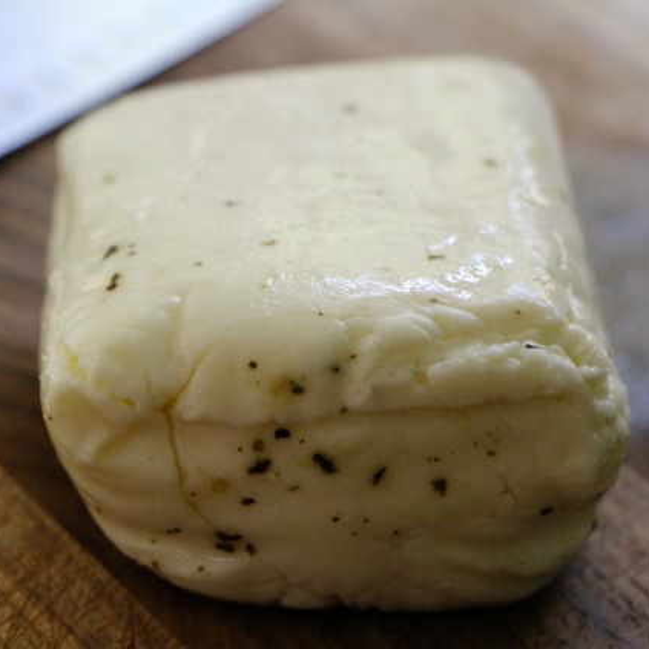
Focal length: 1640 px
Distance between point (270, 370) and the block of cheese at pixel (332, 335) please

approx. 0.4 inches

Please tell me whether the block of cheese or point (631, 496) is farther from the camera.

point (631, 496)

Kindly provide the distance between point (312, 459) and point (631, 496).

approx. 2.4 inches

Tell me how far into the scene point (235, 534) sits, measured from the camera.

approx. 9.0 inches

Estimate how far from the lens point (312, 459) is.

approx. 8.7 inches

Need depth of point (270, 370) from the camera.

approx. 8.5 inches

